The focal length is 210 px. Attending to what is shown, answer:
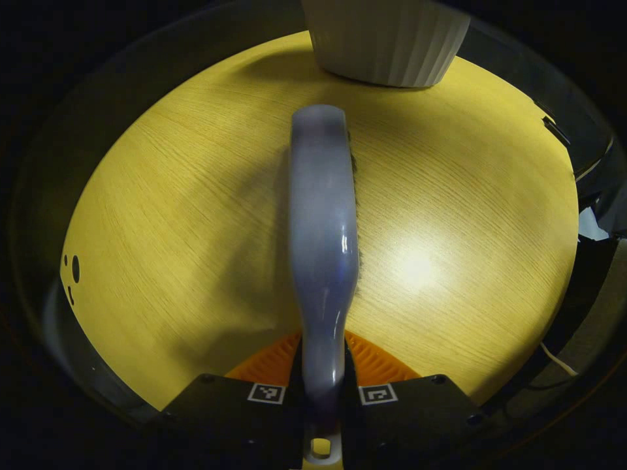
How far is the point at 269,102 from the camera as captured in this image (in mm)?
174

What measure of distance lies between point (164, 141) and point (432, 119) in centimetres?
30.4

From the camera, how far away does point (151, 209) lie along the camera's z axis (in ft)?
0.56

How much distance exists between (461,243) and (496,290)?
68 millimetres

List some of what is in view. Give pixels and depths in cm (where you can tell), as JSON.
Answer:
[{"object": "white ribbed garbage bin", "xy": [387, 38]}, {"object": "round worktop", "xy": [181, 215], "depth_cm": 16.6}]

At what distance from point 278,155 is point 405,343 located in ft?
0.67

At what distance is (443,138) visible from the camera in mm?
151

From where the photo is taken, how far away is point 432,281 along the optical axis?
138 millimetres

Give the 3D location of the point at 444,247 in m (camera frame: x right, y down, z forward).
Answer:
(0.102, 0.011, 0.140)

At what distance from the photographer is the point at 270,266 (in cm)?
15.3

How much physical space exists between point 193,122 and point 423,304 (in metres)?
0.31

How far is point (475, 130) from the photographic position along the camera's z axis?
0.15 m

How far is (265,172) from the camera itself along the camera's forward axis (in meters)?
0.16

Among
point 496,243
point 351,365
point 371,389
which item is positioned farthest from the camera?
point 496,243

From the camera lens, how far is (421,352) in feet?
0.43

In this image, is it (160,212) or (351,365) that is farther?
(160,212)

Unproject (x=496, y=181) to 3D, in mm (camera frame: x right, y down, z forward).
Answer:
(179, -62, 140)
